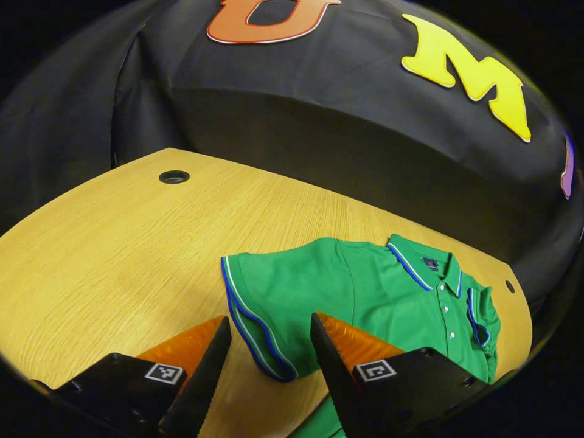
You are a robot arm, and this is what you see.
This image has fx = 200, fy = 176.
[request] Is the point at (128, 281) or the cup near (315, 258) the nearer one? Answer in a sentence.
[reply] I can't find the cup in this picture.
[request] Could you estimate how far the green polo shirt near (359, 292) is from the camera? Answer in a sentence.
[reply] The distance between the lens and the green polo shirt near (359, 292) is 17.3 centimeters.
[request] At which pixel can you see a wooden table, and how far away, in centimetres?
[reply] (115, 243), 13.0 centimeters
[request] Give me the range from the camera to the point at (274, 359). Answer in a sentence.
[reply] The distance from the camera to the point at (274, 359) comes out to 10.5 centimeters.
